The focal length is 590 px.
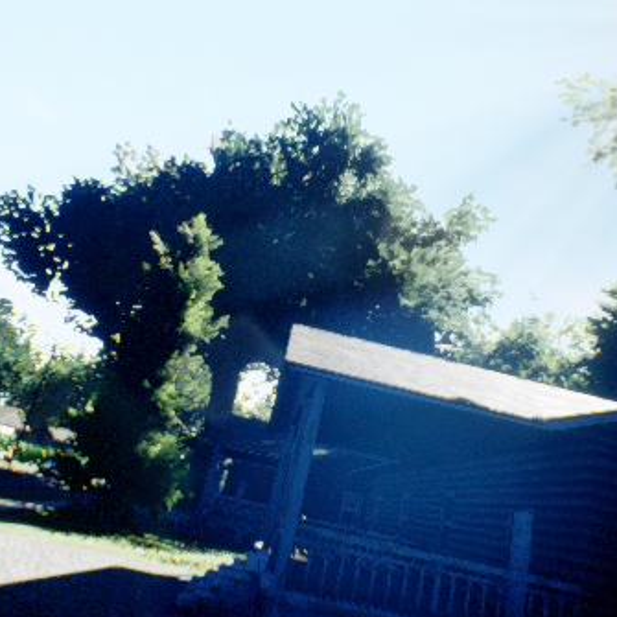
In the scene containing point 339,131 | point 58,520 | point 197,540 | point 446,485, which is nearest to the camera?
point 446,485

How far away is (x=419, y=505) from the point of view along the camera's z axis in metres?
20.1

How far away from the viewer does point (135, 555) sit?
18.2 m

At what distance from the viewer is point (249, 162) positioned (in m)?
55.8

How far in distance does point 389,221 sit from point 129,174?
26834 mm

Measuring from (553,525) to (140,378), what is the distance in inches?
727

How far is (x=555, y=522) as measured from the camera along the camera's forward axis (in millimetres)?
10900

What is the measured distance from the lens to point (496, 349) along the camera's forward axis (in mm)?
56115

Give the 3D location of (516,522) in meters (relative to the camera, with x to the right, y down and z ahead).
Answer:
(4.54, 4.61, 12.68)

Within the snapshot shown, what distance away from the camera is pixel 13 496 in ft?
91.5

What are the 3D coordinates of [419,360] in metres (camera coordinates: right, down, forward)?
(2.76, 1.26, 14.44)

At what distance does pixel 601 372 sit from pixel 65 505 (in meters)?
38.0

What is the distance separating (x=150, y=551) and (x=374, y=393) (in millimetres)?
12822

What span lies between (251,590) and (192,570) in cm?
672

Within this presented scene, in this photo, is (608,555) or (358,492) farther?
(358,492)

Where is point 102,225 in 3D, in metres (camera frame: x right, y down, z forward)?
(-18.05, -7.38, 52.80)

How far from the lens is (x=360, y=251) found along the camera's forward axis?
55.4 m

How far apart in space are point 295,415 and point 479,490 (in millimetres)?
5081

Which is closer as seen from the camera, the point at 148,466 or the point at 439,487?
the point at 439,487

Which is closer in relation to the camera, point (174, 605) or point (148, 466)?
point (174, 605)

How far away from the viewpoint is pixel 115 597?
1169 cm

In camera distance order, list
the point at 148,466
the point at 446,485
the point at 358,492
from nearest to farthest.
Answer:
the point at 446,485, the point at 148,466, the point at 358,492

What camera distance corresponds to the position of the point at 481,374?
1455 centimetres
